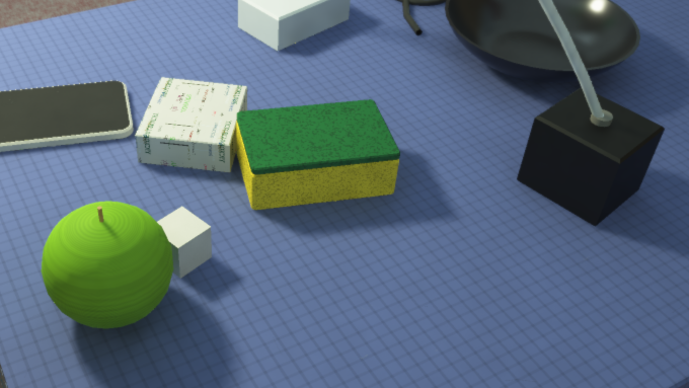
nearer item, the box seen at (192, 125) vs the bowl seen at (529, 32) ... box
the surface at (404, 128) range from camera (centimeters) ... 66.7
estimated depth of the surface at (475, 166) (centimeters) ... 63.6
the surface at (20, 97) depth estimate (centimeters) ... 64.4
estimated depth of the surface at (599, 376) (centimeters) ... 49.1
